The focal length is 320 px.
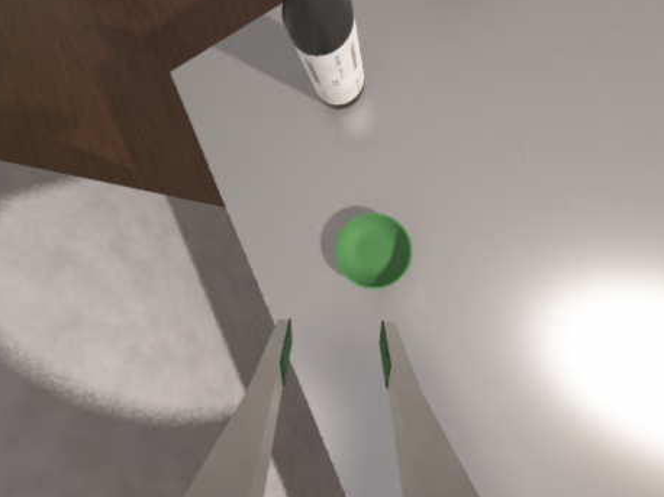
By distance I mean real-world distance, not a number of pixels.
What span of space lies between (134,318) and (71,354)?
0.141 m

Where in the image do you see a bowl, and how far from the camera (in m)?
(374, 251), 0.429 m

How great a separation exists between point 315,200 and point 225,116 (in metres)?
0.189

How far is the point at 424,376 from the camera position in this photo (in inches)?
16.69

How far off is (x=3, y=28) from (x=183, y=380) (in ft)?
7.142

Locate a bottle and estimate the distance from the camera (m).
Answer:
[324, 32], 0.284 m

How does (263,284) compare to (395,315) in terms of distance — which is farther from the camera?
(263,284)

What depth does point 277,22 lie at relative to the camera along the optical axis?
0.452 m

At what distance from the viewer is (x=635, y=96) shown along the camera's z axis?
37.3 centimetres

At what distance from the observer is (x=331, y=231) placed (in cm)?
44.3

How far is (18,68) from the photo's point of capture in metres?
1.602

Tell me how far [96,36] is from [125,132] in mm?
498

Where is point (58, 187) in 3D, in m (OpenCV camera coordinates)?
(-0.530, -0.118, 0.610)

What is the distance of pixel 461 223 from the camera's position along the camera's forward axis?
16.21 inches

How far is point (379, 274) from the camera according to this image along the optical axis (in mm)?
426

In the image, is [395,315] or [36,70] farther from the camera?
[36,70]

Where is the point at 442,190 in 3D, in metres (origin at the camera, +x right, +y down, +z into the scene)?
(0.147, -0.076, 0.415)

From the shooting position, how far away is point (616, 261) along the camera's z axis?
0.380 metres

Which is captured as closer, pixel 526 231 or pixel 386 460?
pixel 526 231
